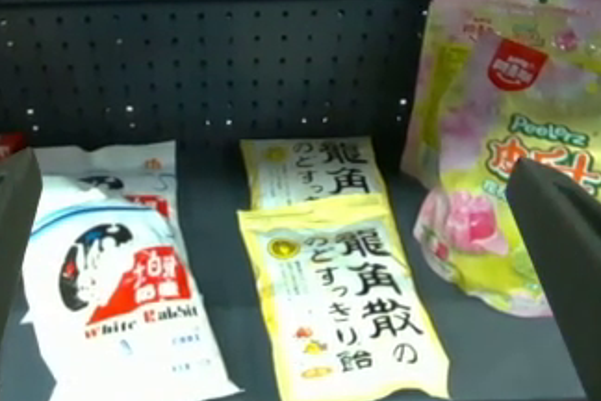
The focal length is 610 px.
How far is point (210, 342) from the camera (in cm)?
43.8
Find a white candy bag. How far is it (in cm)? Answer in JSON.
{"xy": [115, 310], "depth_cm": 43.4}
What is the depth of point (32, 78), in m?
0.55
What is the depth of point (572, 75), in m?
0.42
